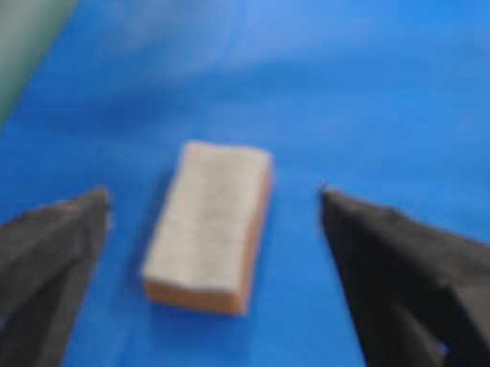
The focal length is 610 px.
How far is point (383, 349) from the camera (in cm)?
12.7
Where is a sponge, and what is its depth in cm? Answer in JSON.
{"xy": [210, 225], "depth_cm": 33.5}
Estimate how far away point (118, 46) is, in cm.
51.7
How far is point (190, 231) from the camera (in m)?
0.335
